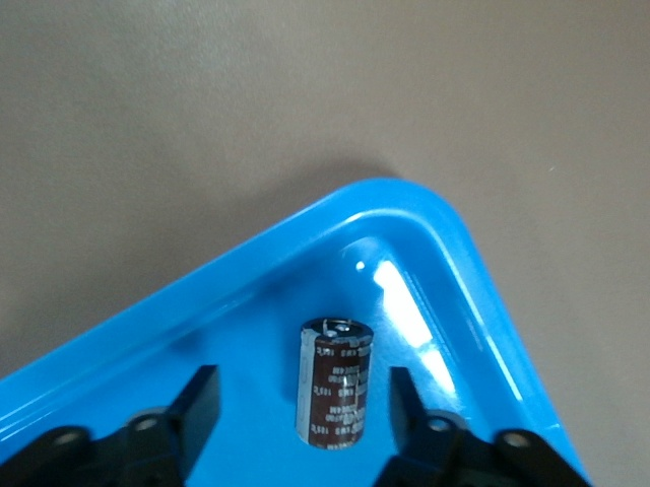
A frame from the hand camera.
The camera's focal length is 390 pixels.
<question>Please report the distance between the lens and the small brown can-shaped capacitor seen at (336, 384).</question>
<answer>About 15.1 cm.</answer>
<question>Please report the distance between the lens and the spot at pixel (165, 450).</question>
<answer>About 9.4 cm.</answer>
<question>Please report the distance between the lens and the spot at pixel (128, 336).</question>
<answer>About 13.9 cm.</answer>
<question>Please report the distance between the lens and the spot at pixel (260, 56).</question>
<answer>About 15.9 cm.</answer>
